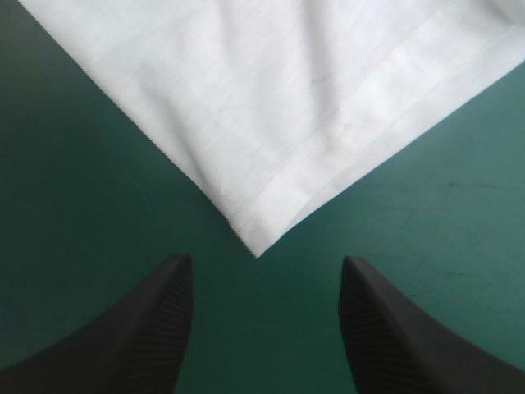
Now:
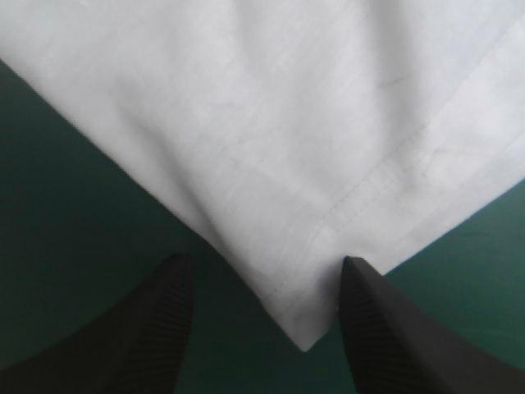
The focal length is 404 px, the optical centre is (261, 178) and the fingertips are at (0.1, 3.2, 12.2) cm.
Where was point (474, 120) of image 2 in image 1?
[370, 106]
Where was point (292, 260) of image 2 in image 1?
[250, 193]
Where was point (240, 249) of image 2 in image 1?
[214, 180]
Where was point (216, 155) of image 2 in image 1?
[204, 117]
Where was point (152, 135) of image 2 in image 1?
[162, 102]
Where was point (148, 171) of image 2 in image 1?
[157, 127]
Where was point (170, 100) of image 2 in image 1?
[175, 79]
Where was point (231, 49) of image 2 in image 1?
[218, 51]
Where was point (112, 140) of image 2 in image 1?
[134, 105]
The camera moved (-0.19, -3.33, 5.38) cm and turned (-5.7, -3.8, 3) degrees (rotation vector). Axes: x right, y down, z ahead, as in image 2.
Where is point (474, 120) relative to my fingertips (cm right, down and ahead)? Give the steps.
Same point in image 1: (370, 106)
Lens distortion: small
Without the rotation = (370, 106) rotated by (5.7, 3.8, -3) degrees = (397, 55)
Disparity in x = 397 - 474 = -77 px
Pixels from centre = 397 - 261 = 136 px
Depth = (focal length * move right - pixels from centre * move ahead) / disparity = (404 * (-0.19) - 136 * 5.38) / (-77) = (-76.76 - 731.68) / (-77) = -808.44 / (-77) = 10.5 cm
Right of the camera = (x - centre x) * depth / focal length = (474 - 261) * 10.5 / 404 = 5.5 cm
Down from the camera = (y - centre y) * depth / focal length = (120 - 178) * 10.5 / 404 = -1.5 cm
Offset = (right, down, depth) - fingertips = (5.5, -1.5, 10.5) - (0.1, 3.2, 12.2) = (5.4, -4.7, -1.7) cm
Between the fingers? no
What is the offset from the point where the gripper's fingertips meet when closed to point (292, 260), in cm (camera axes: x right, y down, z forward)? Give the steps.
Same point in image 1: (250, 193)
Lens distortion: small
Without the rotation = (250, 193) rotated by (5.7, 3.8, -3) degrees = (277, 153)
Disparity in y = 153 - 260 = -107 px
Pixels from centre = 153 - 178 = -25 px
Depth = (focal length * move down - pixels from centre * move ahead) / disparity = (404 * (-3.33) - (-25) * 5.38) / (-107) = (-1345.32 - (-134.5)) / (-107) = -1210.82 / (-107) = 11.3 cm
Right of the camera = (x - centre x) * depth / focal length = (292 - 261) * 11.3 / 404 = 0.9 cm
Down from the camera = (y - centre y) * depth / focal length = (260 - 178) * 11.3 / 404 = 2.3 cm
Offset = (right, down, depth) - fingertips = (0.9, 2.3, 11.3) - (0.1, 3.2, 12.2) = (0.8, -0.9, -0.9) cm
Between the fingers? maybe
